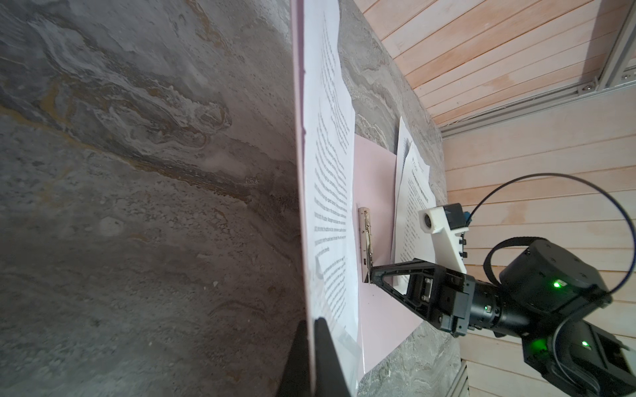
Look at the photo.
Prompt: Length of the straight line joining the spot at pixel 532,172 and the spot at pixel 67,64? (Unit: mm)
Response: 973 mm

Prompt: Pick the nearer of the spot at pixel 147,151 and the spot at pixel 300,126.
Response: the spot at pixel 300,126

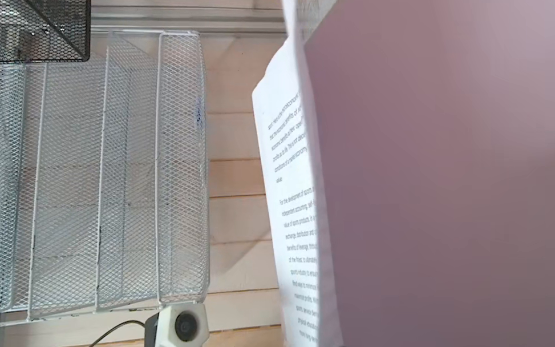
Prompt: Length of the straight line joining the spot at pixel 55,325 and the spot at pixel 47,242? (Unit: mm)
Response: 113 mm

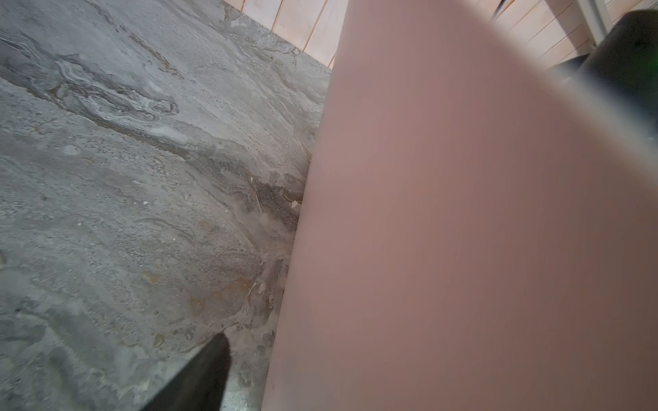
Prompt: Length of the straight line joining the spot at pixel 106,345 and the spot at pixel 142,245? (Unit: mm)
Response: 72 mm

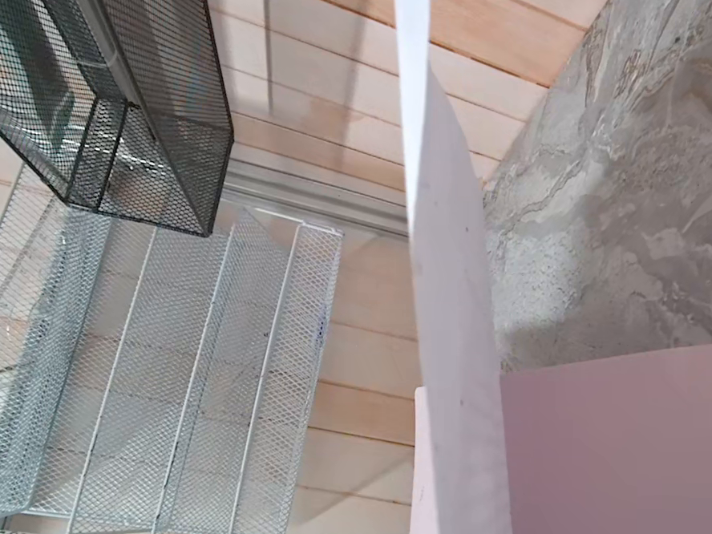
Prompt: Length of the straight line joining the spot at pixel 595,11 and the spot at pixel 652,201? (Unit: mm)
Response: 221 mm

